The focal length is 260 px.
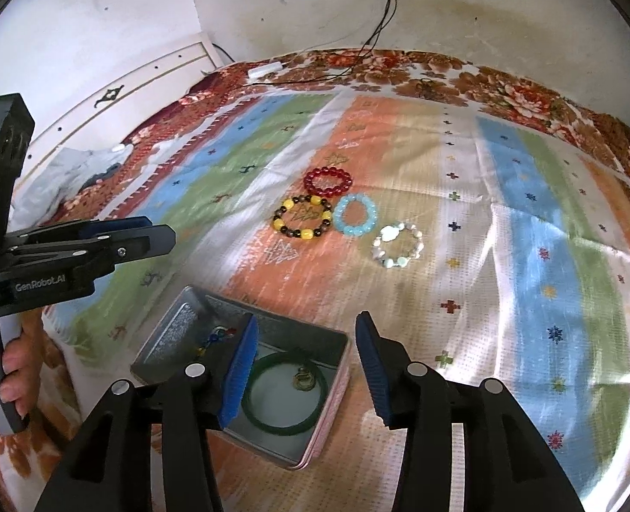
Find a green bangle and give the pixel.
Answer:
(286, 393)

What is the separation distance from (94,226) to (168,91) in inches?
41.78

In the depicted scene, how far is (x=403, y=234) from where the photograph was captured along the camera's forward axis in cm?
29.6

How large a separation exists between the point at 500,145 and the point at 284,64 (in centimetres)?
87.7

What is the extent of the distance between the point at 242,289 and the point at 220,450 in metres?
0.166

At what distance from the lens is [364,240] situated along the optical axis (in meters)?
0.298

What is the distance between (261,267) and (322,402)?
16.0cm

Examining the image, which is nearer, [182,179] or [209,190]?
[209,190]

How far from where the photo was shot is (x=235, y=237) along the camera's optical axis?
0.320m

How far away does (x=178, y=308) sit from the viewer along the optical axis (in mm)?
192

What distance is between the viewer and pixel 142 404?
2.33 inches

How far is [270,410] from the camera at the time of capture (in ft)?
0.615

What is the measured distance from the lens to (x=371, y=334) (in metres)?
0.099

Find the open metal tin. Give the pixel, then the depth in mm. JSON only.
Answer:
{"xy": [175, 333], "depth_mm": 188}

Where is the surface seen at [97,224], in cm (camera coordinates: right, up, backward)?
(-15.7, 2.3, -14.1)

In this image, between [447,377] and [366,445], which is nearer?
[366,445]

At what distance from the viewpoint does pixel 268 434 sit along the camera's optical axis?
0.172m

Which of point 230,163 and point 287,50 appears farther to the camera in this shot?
point 287,50

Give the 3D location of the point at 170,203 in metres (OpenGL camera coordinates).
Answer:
(-0.246, 0.091, -0.396)
